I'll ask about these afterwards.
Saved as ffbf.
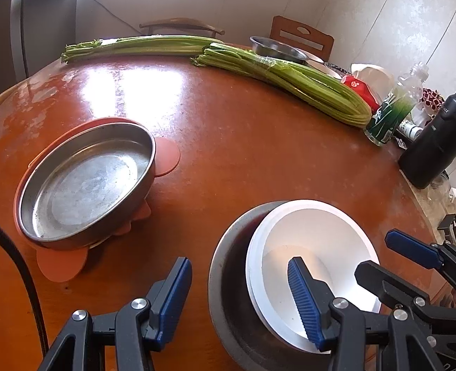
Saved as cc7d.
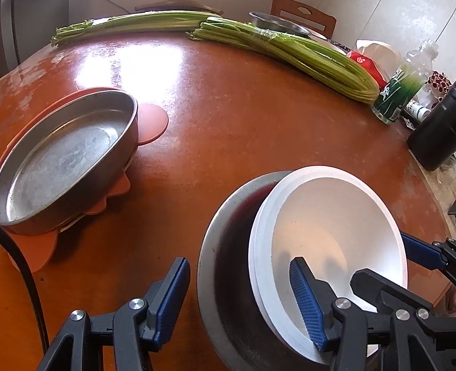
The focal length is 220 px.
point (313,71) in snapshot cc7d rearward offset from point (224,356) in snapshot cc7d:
27.7cm
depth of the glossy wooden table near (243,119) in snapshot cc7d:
23.4cm
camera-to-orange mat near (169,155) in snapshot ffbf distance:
18.6cm
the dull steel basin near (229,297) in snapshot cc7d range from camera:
9.2cm
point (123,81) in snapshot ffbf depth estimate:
32.6cm
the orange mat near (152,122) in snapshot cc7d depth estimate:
15.1cm
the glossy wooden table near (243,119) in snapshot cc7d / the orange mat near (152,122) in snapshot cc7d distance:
11.4cm
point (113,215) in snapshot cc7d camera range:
14.2cm
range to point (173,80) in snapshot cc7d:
25.6cm
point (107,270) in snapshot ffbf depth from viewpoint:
14.4cm
